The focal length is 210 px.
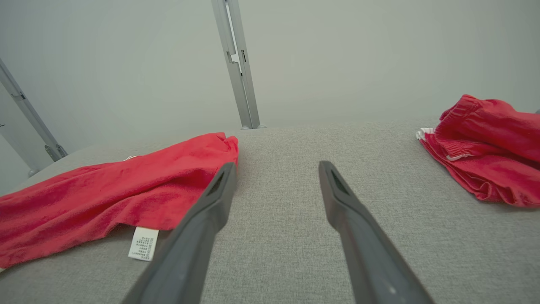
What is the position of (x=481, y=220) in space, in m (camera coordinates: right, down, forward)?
(0.209, 0.069, 0.196)

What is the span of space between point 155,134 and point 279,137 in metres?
0.688

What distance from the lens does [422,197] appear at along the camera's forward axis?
0.229m

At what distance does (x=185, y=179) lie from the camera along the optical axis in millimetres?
251

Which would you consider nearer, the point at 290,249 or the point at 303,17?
the point at 290,249

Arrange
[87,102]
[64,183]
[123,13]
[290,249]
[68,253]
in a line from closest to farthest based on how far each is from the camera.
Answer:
[290,249], [68,253], [64,183], [123,13], [87,102]

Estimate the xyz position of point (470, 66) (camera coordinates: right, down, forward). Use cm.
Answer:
(60.1, -25.3, 59.5)

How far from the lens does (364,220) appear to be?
7.2cm

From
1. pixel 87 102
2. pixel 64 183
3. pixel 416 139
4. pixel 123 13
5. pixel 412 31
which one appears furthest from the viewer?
pixel 87 102

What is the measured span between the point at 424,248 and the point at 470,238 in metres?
0.045

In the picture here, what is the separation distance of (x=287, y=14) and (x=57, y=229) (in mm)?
676

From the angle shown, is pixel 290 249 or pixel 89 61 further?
pixel 89 61

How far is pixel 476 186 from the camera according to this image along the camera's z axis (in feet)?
0.725

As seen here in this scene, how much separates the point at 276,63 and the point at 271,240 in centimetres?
58.9

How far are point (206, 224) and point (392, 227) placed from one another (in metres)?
0.199

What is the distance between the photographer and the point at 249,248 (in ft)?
0.678

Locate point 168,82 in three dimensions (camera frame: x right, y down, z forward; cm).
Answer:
(-36.4, -24.7, 74.7)

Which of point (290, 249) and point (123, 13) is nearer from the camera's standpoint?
point (290, 249)

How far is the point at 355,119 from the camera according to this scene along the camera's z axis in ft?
2.390

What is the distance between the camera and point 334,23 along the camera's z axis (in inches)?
23.18

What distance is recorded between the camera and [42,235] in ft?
0.758

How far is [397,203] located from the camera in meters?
0.226

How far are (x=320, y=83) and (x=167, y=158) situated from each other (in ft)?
1.782
